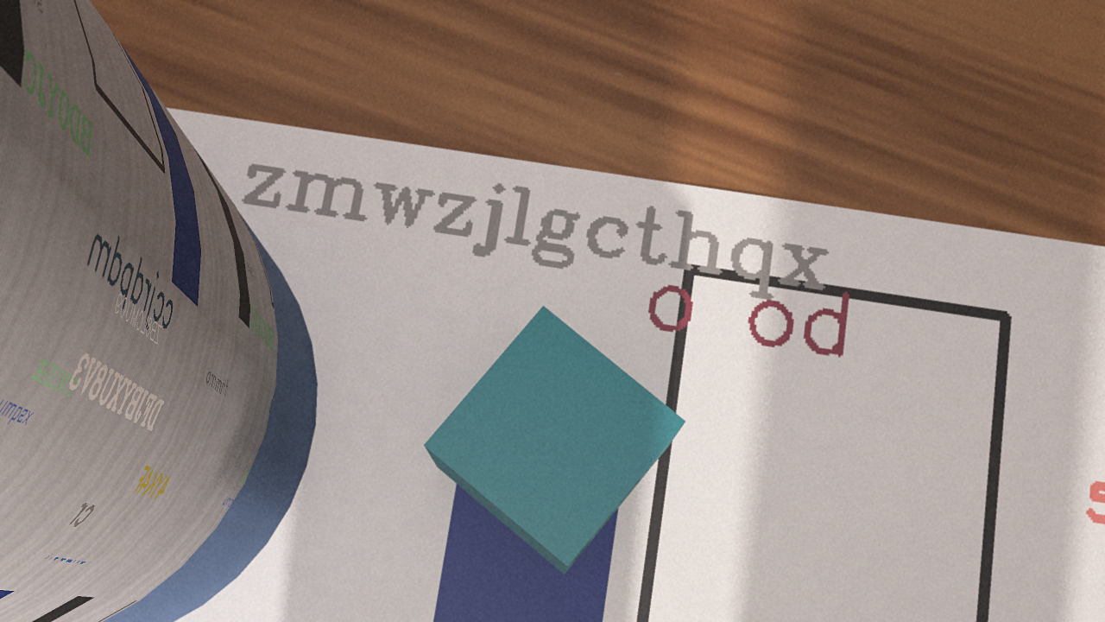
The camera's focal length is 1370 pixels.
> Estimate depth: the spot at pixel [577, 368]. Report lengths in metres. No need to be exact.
0.22
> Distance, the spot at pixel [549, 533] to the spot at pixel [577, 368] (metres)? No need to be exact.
0.03
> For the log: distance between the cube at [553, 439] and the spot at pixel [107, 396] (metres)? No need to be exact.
0.09
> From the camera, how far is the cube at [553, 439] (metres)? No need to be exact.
0.22
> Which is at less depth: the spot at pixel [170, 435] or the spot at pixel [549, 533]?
spot at pixel [170, 435]
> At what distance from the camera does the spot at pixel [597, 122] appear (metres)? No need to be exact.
0.26
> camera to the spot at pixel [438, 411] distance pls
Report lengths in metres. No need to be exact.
0.25
